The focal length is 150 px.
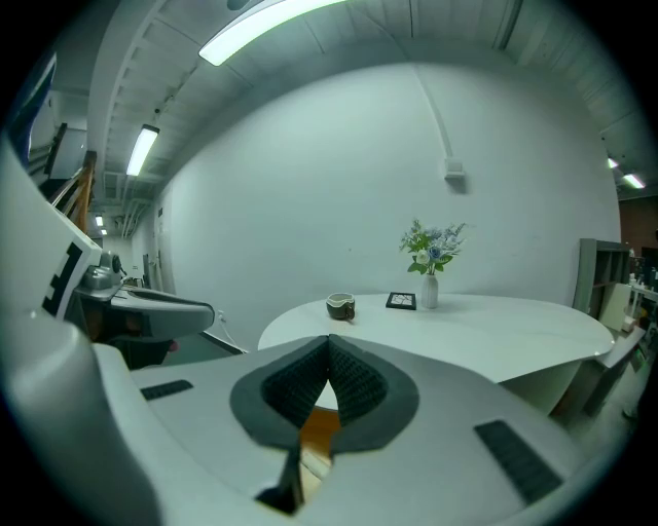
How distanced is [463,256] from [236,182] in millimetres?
1514

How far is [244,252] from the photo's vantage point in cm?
104.3

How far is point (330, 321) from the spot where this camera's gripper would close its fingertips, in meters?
0.423

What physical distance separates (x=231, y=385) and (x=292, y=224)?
0.887 m

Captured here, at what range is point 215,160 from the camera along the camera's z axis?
3.656 feet

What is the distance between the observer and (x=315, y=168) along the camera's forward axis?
0.791 m

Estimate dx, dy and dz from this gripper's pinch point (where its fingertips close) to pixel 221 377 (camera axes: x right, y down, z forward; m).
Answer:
(-0.041, -0.001, -0.055)

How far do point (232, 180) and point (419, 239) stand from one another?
1333 millimetres

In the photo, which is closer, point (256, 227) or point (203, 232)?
point (256, 227)

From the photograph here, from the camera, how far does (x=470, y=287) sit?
1.928 feet

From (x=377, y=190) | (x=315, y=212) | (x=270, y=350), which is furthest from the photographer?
(x=315, y=212)

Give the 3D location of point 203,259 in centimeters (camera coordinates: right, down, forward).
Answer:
(-123.5, -2.0, 128.0)

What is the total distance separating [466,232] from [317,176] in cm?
80.5

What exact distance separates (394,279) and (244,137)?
59.33 inches

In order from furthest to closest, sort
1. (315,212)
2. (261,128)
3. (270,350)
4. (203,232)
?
(203,232), (261,128), (315,212), (270,350)

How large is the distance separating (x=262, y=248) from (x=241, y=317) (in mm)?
655

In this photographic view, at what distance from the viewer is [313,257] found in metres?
0.850

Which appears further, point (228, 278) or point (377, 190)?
point (228, 278)

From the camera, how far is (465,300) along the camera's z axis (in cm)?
52.1

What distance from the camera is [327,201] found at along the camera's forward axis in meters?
0.788

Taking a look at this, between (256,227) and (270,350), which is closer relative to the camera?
(270,350)

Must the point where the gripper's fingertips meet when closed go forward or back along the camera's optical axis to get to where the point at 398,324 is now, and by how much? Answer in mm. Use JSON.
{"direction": "forward", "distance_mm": 332}

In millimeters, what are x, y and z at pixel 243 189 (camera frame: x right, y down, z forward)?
(-631, -529, 997)

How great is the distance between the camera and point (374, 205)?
71.0cm

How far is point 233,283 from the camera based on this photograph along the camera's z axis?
1.127m

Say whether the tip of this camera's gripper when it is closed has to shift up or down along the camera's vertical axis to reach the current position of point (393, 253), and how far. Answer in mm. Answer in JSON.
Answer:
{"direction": "up", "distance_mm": 92}

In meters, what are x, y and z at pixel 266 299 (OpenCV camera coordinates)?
(-0.429, 0.262, 1.011)
